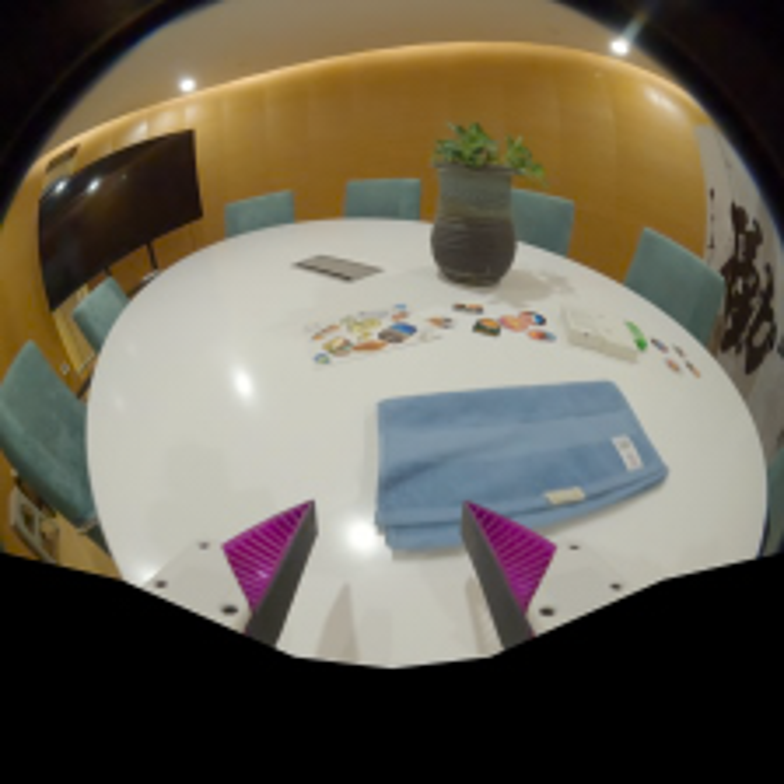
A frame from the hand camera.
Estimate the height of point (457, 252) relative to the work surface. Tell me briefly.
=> Its height is 9 cm.
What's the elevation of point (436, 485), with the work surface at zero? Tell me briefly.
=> Its height is 2 cm.
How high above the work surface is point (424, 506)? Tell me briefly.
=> It's 2 cm up.
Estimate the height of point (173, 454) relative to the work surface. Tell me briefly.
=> Its height is 0 cm.
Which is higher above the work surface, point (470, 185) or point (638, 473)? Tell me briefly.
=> It's point (470, 185).
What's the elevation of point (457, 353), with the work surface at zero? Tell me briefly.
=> It's 0 cm up.
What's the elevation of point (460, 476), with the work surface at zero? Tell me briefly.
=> It's 2 cm up.
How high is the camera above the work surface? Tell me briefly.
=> The camera is at 26 cm.
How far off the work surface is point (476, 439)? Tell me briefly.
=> It's 2 cm up.
